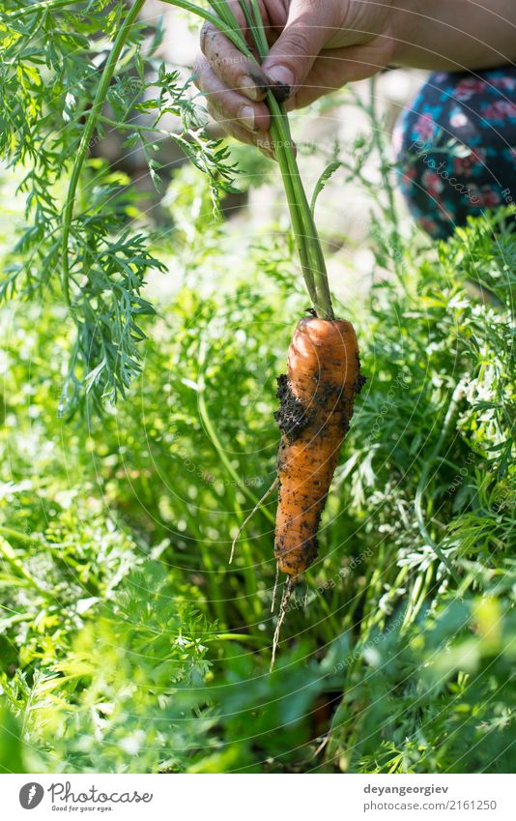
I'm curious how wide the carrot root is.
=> Around 1.3 inches, I'd say.
